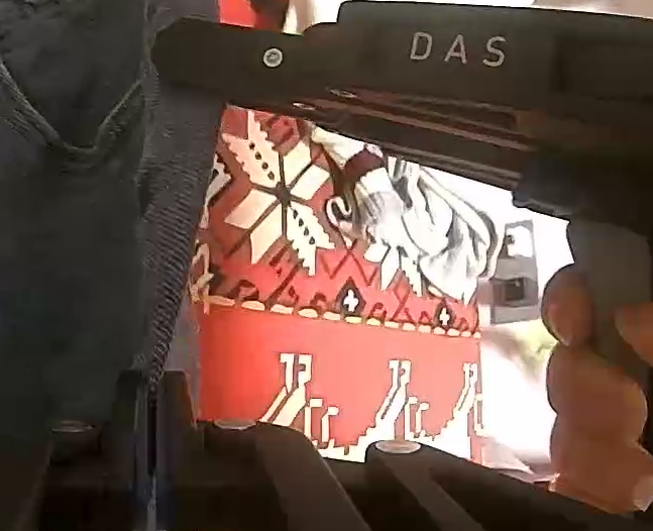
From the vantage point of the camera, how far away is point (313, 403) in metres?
0.42

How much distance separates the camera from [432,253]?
1.765ft

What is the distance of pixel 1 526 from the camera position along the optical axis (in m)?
0.07

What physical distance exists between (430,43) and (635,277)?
0.262ft

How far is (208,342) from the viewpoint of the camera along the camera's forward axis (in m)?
0.36

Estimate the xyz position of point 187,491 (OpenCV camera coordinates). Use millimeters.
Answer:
(-18, 30, 96)

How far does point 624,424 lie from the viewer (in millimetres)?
176

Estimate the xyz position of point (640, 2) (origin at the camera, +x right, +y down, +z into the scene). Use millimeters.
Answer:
(575, -441, 1192)

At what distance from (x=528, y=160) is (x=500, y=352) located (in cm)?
107.6

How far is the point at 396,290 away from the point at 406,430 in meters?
0.10

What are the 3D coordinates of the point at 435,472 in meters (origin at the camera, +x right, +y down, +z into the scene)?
(0.015, 0.027, 0.096)

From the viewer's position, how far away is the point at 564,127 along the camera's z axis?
0.17 meters

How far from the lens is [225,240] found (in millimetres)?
374

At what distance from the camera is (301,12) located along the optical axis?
1.302 ft

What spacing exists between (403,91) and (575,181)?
0.05 metres

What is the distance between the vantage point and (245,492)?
9.8 cm

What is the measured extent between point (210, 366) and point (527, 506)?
0.28 meters
